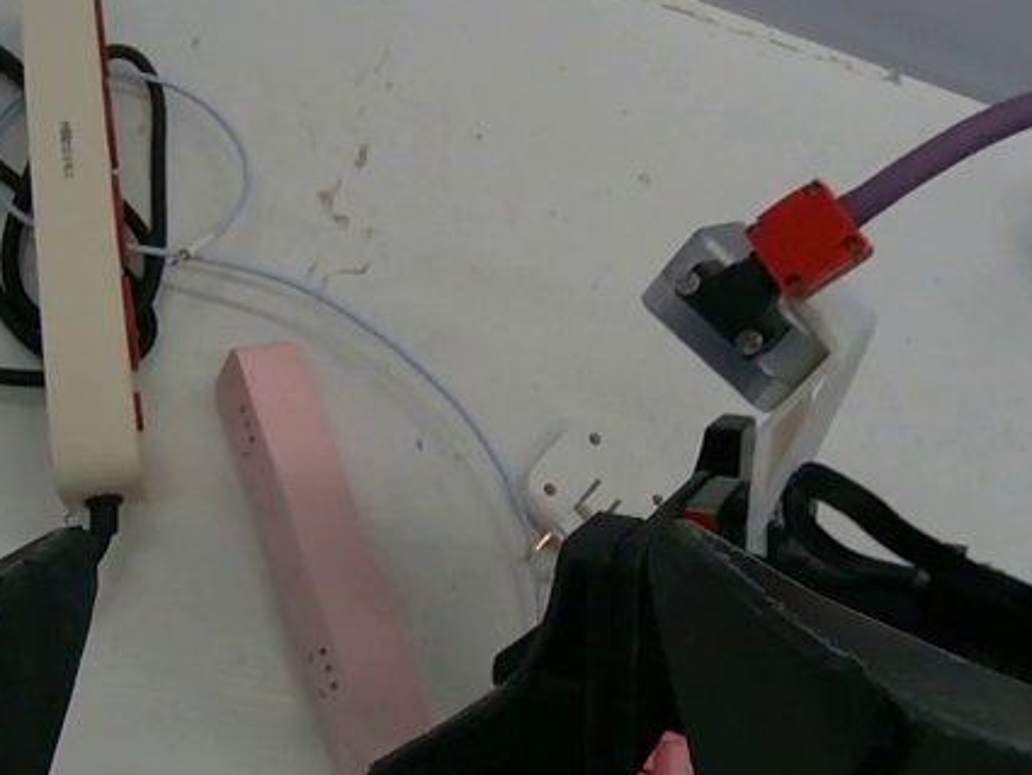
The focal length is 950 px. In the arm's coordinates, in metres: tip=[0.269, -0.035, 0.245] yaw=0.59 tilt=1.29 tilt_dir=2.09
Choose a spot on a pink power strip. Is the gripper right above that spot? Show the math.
Pink power strip: at (333, 594)
Going straight down, the gripper lands at: (229, 707)
Offset right in the picture: about 0.031 m
Offset up in the picture: about 0.037 m
Picture right, in the arm's axes = (cos(yaw), sin(yaw)) = (cos(0.59), sin(0.59)) = (0.831, 0.556)
Picture up, in the arm's axes = (-sin(yaw), cos(yaw)) = (-0.556, 0.831)
Move = offset right * picture right + offset up * picture up = 0.031 * (0.831, 0.556) + 0.037 * (-0.556, 0.831) = (0.005, 0.048) m
New position = tip + move = (0.269, -0.035) + (0.005, 0.048) = (0.274, 0.013) m
Distance to move = sqrt(0.005^2 + 0.048^2) = 0.048 m
Lined up (within 0.02 m)? 0.048 >= 0.02, so no
